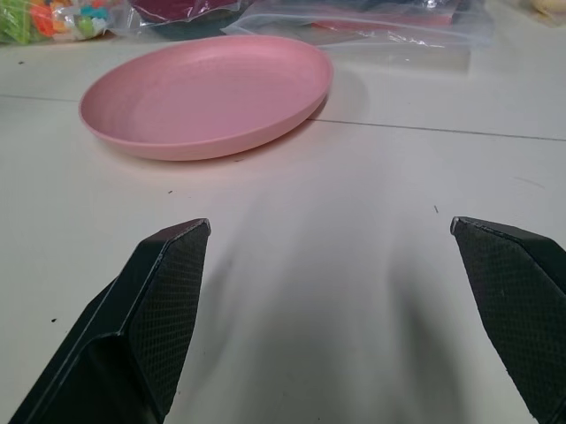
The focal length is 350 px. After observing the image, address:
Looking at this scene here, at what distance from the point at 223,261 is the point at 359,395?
87 millimetres

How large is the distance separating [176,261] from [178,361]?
0.86 inches

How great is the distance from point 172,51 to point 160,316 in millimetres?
328

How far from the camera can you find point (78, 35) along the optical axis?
0.457 metres

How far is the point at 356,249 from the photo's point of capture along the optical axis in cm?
17.5

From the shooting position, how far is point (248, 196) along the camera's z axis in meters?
0.210

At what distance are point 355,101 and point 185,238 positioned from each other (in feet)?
0.778

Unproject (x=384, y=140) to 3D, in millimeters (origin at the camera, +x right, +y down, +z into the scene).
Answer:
(74, -50, 243)

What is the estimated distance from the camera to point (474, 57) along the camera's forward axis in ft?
1.064

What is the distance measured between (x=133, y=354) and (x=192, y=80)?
312mm

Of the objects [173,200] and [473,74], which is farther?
[473,74]

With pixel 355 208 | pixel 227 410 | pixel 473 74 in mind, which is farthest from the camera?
pixel 473 74

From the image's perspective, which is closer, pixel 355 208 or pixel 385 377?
pixel 385 377

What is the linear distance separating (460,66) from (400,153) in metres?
0.151

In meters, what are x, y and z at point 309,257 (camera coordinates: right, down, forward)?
(0.016, 0.023, 0.173)

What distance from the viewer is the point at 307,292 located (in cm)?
15.9

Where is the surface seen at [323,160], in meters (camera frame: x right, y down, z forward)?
(0.029, -0.034, 0.230)

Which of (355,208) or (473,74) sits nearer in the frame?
(355,208)

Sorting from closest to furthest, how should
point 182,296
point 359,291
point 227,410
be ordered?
point 182,296, point 227,410, point 359,291

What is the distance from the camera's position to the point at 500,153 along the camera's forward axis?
22.6 cm

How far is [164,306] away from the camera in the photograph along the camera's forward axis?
0.231 ft

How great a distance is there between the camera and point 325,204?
20.1 centimetres

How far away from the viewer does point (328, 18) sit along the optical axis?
348 millimetres
